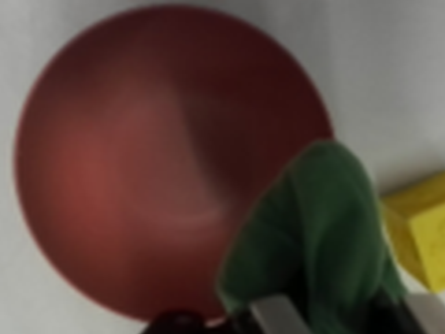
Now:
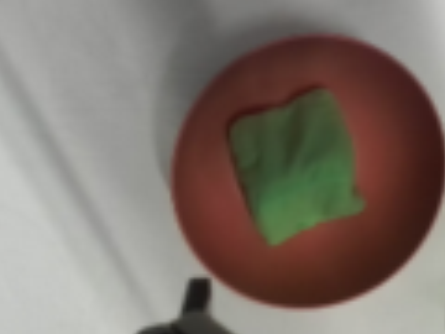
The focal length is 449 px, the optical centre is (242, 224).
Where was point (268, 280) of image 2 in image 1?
[122, 288]
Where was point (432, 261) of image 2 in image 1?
hidden
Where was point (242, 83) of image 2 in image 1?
[131, 59]
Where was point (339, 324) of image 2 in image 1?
out of view
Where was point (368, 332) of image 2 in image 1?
out of view
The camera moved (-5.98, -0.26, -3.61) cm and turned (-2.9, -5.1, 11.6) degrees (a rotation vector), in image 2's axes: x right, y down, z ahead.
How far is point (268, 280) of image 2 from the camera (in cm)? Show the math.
In image 1: (122, 288)
Lens distortion: small
Corrected for the turn = (122, 288) rotated by (2.9, 5.1, -11.6) degrees = (177, 282)
Parallax in x = 177 - 268 = -91 px
Pixels from centre = 177 - 242 = -65 px
Depth = (focal length · move right - pixels from centre · move ahead) / parallax = (449 · (-5.98) - (-65) · (-3.61)) / (-91) = (-2685.02 - 234.65) / (-91) = -2919.67 / (-91) = 32.1 cm
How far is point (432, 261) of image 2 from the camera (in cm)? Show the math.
In image 1: hidden, so can't triangulate
Depth ≈ 36.8 cm
